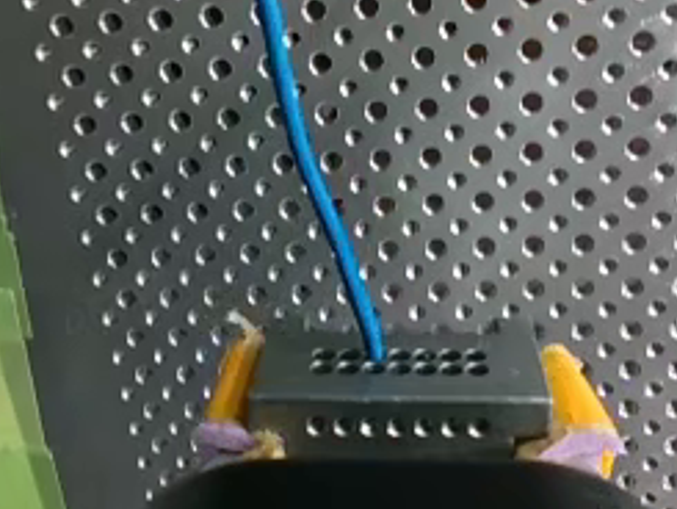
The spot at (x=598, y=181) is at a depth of 322mm.
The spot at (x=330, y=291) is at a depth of 362mm.
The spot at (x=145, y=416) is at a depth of 406mm.
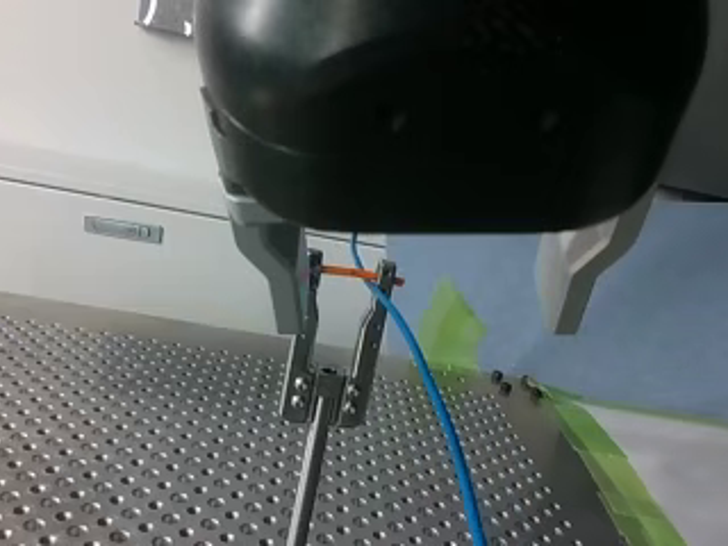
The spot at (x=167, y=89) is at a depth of 1286mm.
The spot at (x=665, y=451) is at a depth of 578mm.
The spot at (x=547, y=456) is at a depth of 516mm.
